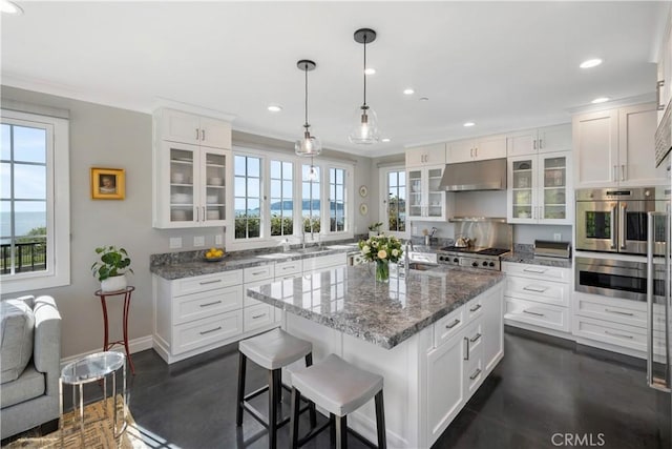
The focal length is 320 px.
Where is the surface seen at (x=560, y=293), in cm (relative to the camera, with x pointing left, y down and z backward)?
(-255, 79, -369)

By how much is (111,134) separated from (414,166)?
399 cm

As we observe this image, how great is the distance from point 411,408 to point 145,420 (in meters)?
1.88

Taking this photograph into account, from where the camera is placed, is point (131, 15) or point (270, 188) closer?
point (131, 15)

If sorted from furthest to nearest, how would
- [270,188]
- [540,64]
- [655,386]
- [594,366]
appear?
[270,188], [594,366], [540,64], [655,386]

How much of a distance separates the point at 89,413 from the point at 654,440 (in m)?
3.86

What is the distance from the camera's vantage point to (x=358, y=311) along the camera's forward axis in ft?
6.02

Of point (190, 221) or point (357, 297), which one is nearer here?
point (357, 297)

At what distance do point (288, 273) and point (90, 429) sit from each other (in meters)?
2.34

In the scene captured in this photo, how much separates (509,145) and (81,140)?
4.84 metres

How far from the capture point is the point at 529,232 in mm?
4422

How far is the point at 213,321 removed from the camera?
3.43 m

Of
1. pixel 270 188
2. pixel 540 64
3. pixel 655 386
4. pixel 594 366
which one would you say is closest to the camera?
pixel 655 386

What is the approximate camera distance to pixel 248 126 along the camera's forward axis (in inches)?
166

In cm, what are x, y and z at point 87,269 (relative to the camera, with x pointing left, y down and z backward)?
(237, 43, -311)

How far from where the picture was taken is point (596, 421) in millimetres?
2277

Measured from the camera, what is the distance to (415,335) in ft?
5.76

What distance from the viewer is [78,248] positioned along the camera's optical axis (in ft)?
10.00

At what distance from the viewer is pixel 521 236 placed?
177 inches

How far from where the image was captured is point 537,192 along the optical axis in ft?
13.4

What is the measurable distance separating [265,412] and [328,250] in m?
2.57

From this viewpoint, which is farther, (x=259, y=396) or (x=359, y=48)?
(x=259, y=396)

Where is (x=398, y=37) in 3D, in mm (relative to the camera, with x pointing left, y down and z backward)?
(-395, -1182, -2055)
